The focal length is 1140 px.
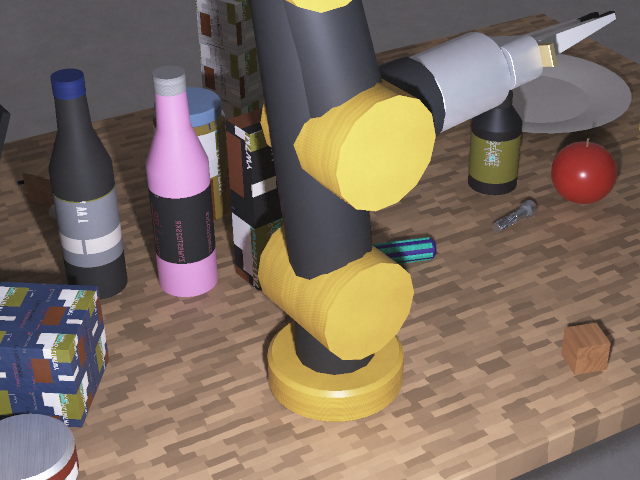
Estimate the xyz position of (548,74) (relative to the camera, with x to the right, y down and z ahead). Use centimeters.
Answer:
(31.0, -22.4, 154.6)

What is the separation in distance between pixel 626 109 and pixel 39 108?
2068mm

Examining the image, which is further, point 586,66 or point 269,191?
point 586,66

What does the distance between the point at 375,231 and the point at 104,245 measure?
298mm

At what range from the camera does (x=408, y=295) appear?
0.957 metres

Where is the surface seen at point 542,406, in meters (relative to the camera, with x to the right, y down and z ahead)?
(0.194, 0.145, 0.995)

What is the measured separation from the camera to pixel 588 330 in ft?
3.390

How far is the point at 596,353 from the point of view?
1021 mm

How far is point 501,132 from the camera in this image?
4.100ft

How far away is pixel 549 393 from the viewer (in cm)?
100.9

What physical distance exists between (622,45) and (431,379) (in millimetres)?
2630

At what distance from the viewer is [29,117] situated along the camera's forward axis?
3.089m

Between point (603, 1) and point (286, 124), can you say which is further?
point (603, 1)

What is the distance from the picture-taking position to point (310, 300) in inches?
36.40

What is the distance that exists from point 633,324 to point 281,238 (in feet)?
1.196

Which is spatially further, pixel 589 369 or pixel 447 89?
pixel 589 369

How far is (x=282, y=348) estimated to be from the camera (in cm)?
101.2
